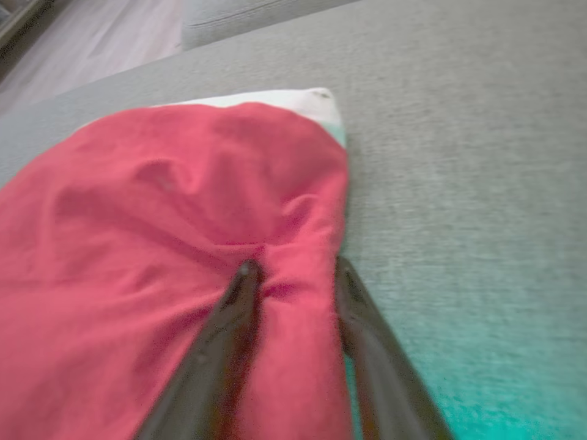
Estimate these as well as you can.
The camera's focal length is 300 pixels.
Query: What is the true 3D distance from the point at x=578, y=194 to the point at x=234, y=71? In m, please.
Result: 0.192
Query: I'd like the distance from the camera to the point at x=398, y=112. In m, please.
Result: 0.134
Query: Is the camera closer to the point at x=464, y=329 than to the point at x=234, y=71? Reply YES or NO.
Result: YES
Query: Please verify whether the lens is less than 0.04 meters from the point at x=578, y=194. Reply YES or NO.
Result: NO
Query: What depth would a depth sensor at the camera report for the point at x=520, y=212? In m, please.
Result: 0.095
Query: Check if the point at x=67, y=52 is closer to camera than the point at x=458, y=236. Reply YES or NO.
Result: NO
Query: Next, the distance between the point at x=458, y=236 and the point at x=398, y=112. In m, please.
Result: 0.064
